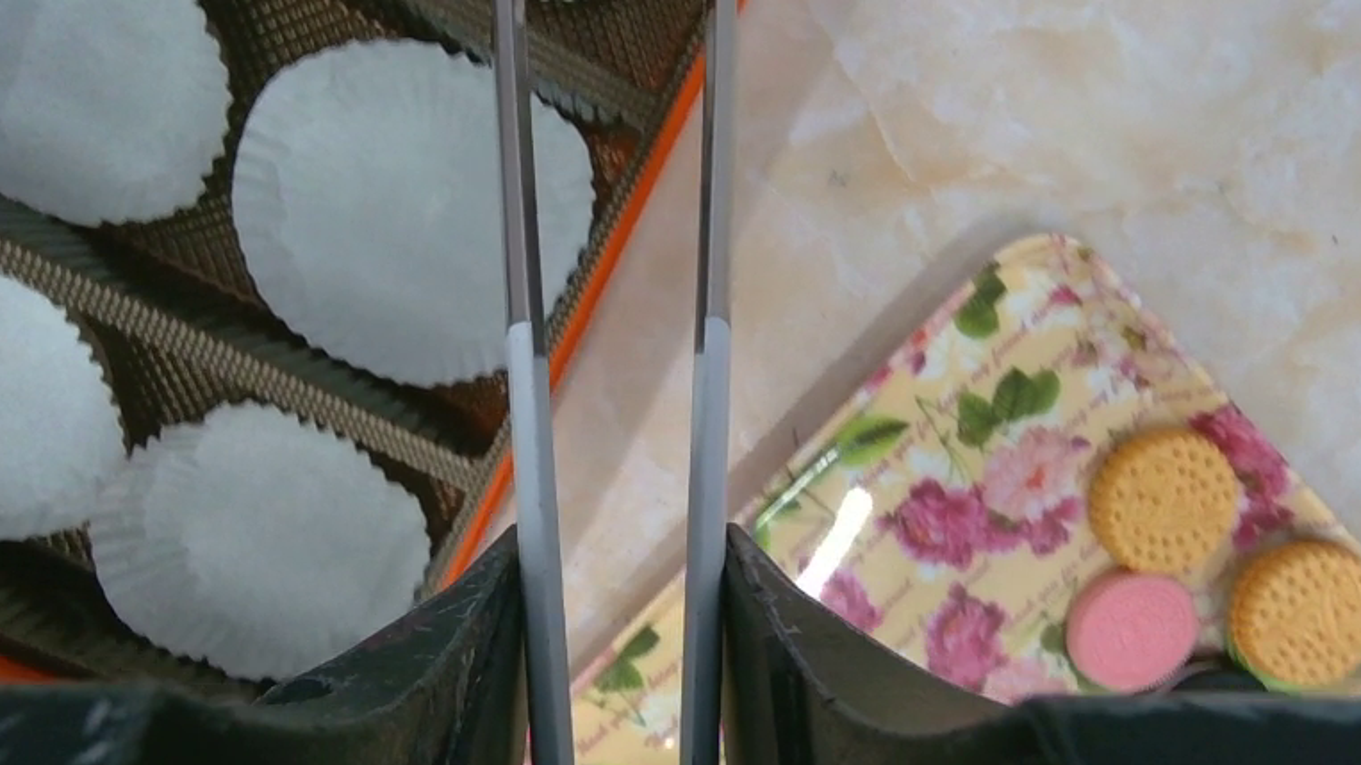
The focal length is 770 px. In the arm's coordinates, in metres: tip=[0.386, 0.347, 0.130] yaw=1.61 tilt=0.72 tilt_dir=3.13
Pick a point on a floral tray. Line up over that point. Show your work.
Floral tray: at (919, 518)
Going straight down, the gripper lands at: (619, 446)
Gap right in the image ≈ 0.101 m
Gap up in the image ≈ -0.024 m
Image right, in the arm's axes = (cos(yaw), sin(yaw)) = (cos(1.61), sin(1.61)) = (-0.039, 0.999)
Image up, in the arm's axes = (-sin(yaw), cos(yaw)) = (-0.999, -0.039)
Move = gap right × image right + gap up × image up = 0.101 × (-0.039, 0.999) + (-0.024) × (-0.999, -0.039) = (0.020, 0.102) m
Target = tip + move = (0.386, 0.347) + (0.020, 0.102) = (0.406, 0.449) m
Distance to move = √(0.020² + 0.102²) = 0.104 m
Lined up before the move (within 0.02 m)? 0.104 ≥ 0.02, so no
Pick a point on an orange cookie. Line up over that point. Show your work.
Orange cookie: at (1167, 489)
Going straight down, the gripper lands at: (619, 446)
Gap right in the image ≈ 0.180 m
Gap up in the image ≈ -0.011 m
Image right, in the arm's axes = (cos(yaw), sin(yaw)) = (cos(1.61), sin(1.61)) = (-0.039, 0.999)
Image up, in the arm's axes = (-sin(yaw), cos(yaw)) = (-0.999, -0.039)
Move = gap right × image right + gap up × image up = 0.180 × (-0.039, 0.999) + (-0.011) × (-0.999, -0.039) = (0.004, 0.180) m
Target = tip + move = (0.386, 0.347) + (0.004, 0.180) = (0.390, 0.527) m
Distance to move = √(0.004² + 0.180²) = 0.180 m
Lined up before the move (within 0.02 m)? 0.180 ≥ 0.02, so no
